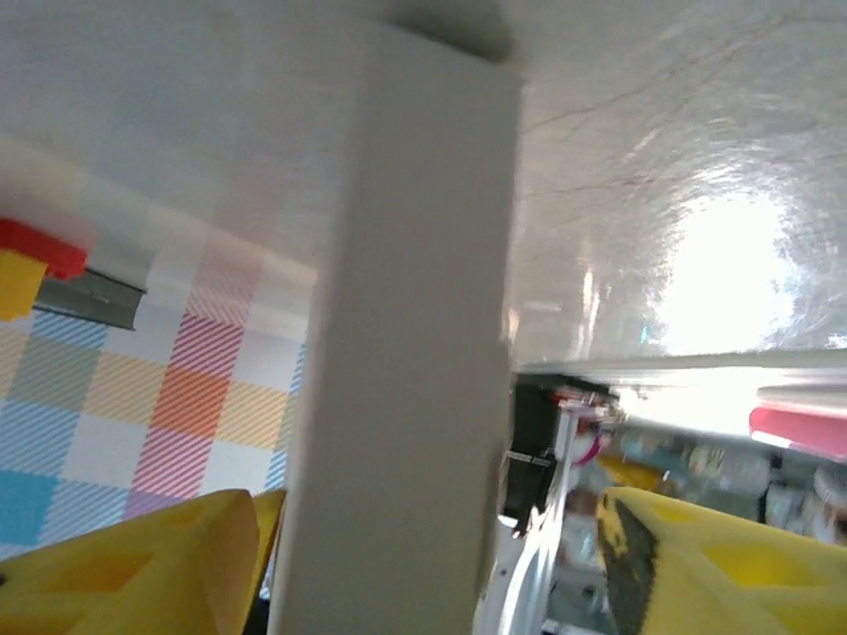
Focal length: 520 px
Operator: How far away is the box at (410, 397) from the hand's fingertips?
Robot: 0.027 metres
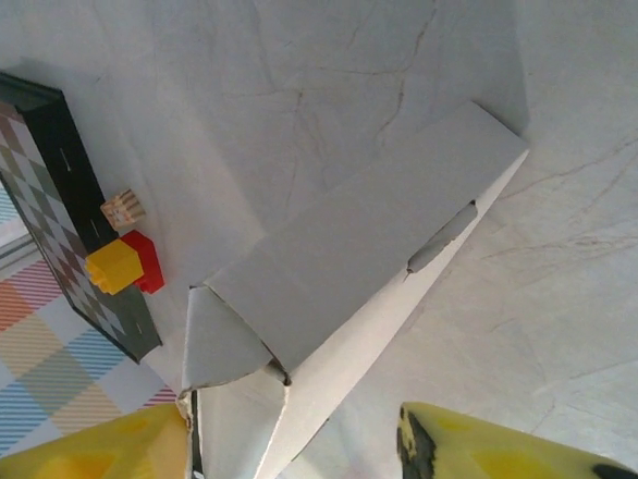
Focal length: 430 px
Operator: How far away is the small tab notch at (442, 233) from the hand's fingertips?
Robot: 0.068 metres
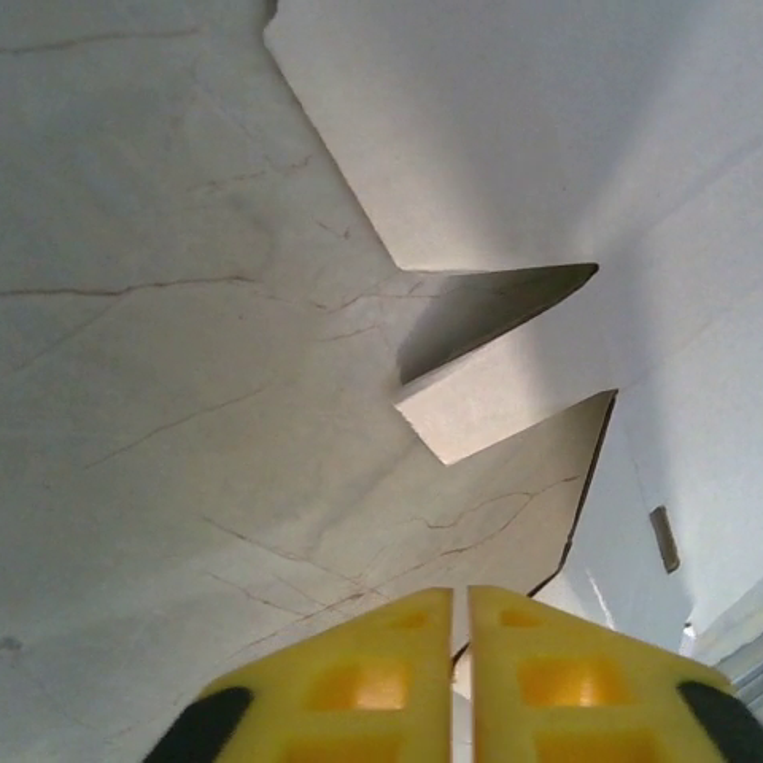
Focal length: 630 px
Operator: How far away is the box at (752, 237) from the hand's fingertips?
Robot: 0.089 metres
